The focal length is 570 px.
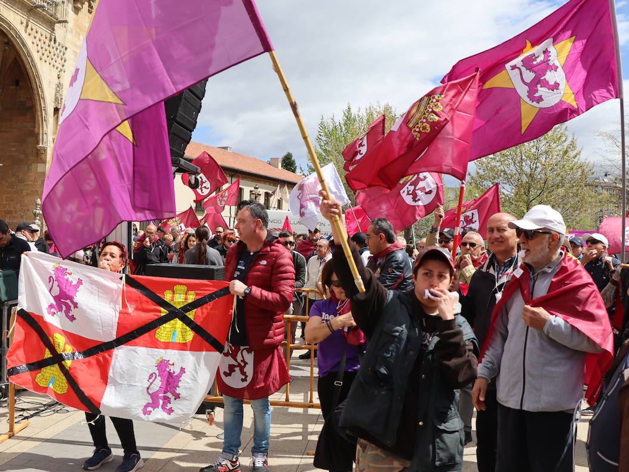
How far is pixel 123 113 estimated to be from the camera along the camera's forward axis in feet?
10.4

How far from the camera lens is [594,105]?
5.29 meters

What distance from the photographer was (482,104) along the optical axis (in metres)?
5.66

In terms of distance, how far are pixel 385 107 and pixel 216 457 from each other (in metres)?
36.9

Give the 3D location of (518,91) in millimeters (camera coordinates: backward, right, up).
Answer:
(-5488, 1956, 1383)

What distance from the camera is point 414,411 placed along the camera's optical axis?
2703 millimetres

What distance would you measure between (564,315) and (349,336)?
1350mm

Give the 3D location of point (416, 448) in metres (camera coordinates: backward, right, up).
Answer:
(-2.65, 0.46, -0.98)

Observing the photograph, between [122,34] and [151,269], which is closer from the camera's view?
[122,34]

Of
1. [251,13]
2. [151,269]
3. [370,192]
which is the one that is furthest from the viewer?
[370,192]

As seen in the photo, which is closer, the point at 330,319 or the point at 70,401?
the point at 330,319

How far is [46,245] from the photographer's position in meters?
9.48

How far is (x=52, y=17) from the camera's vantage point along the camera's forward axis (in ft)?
85.7

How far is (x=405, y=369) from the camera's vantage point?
267cm

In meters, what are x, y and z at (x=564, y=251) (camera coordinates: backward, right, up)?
(-3.49, 1.51, -0.09)

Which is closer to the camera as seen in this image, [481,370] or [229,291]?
[481,370]

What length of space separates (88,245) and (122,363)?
1346 millimetres

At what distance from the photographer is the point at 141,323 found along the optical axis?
4845 mm

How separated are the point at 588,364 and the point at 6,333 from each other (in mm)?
5706

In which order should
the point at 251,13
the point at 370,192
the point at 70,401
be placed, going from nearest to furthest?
the point at 251,13, the point at 70,401, the point at 370,192

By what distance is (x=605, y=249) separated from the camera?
25.6ft

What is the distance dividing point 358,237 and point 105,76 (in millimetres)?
4585

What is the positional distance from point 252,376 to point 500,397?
2018 mm
